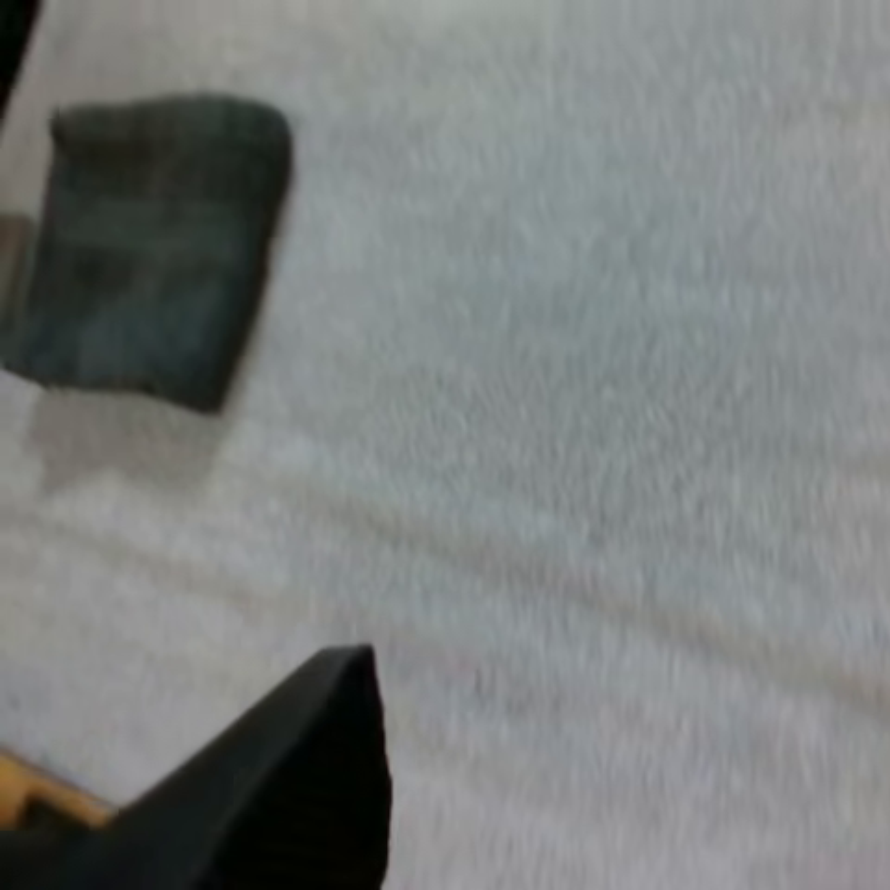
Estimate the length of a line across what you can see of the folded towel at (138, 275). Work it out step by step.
True span ~ 15.3 cm
Opposite edges: (110, 390), (182, 97)
Span in pixels = sqrt((182 - 110)**2 + (390 - 97)**2) = 302 px
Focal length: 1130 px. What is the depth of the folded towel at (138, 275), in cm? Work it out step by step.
Depth = focal length * true span / span in pixels = 1130 * 15.3 / 302 = 57.2 cm
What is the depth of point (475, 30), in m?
0.53
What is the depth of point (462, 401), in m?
0.48
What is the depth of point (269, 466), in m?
0.51
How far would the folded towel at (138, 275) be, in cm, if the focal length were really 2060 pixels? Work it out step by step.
Depth = focal length * true span / span in pixels = 2060 * 15.3 / 302 = 104.4 cm
